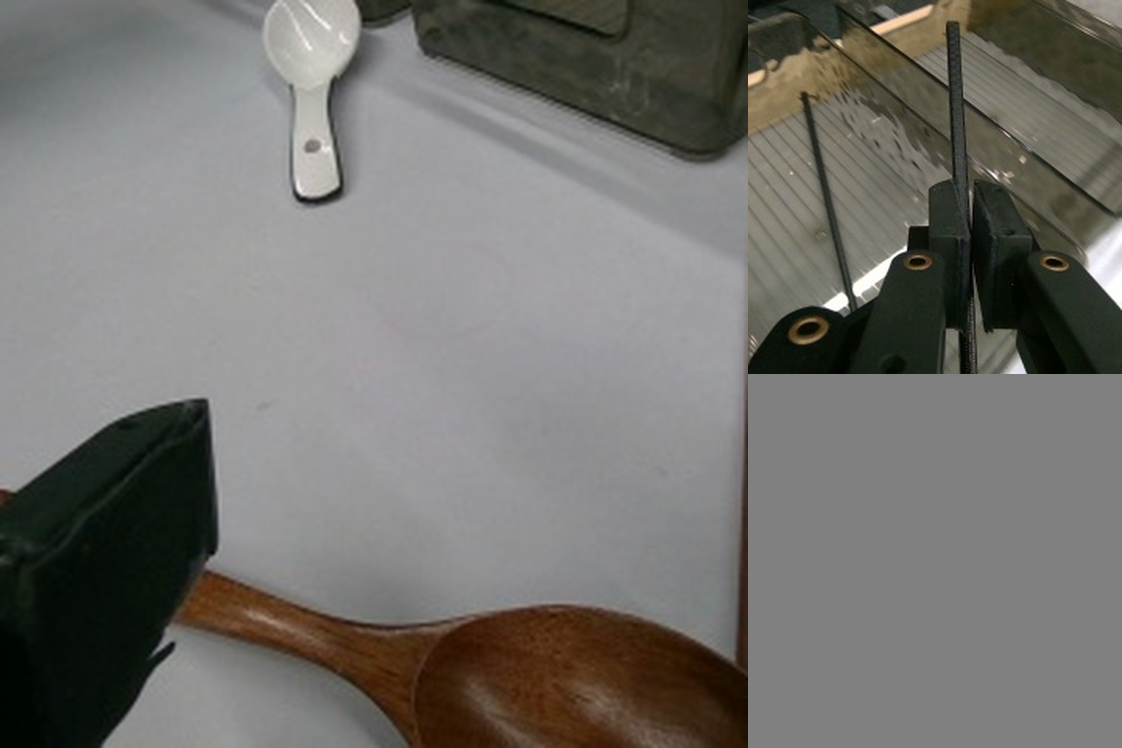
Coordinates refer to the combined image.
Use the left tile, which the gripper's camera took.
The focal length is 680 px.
What's the depth to the surface at (x=668, y=549), in cm? Leave out the unit. -> 13.1
What distance separates the surface at (x=600, y=131) from the camera, in cm? Leave out the unit. -> 22.8
What's the distance to the surface at (x=428, y=684) from the camera position, in cm? Leave out the unit. -> 11.5
Tell me how far into the scene the surface at (x=157, y=247) sits, measured from the camera. (Unit: cm) Leave out the unit. -> 23.9
does the wooden spoon located at (x=531, y=674) sit closer to the lens than the surface at (x=138, y=263) does
True or false? -> True.
